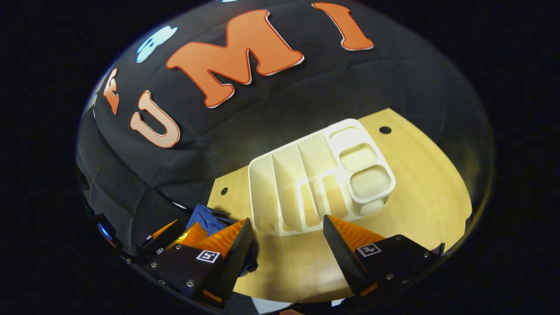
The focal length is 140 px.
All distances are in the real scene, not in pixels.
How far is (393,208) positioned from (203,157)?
79.8 centimetres

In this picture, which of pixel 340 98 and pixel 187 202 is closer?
pixel 340 98

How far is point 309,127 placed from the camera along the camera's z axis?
20.36 inches

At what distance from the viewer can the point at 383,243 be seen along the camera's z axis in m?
0.061

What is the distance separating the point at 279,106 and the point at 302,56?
7.97 inches

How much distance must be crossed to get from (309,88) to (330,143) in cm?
21.3

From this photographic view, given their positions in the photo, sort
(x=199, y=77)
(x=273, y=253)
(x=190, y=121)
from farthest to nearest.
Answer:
(x=190, y=121), (x=273, y=253), (x=199, y=77)

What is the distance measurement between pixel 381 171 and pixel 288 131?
14.93 inches

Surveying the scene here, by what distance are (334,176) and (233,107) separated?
0.411 metres

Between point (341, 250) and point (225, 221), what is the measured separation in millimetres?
505

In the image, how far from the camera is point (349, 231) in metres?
0.097

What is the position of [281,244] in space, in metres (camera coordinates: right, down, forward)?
(-0.001, 0.294, 0.362)

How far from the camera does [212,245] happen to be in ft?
0.270

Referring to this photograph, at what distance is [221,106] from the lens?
15.46 inches

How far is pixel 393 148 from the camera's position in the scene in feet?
1.228

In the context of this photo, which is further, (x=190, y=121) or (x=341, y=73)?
(x=190, y=121)

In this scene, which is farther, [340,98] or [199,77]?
[340,98]

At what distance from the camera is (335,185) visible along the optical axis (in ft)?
1.335

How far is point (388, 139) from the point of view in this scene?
407 mm

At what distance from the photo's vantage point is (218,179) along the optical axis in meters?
0.823

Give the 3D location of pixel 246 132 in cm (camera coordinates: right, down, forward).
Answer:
(-13.3, -12.2, 51.3)

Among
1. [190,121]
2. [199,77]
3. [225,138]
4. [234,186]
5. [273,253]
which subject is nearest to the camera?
[199,77]

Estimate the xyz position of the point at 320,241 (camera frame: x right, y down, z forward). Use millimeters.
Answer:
(110, 252, 318)
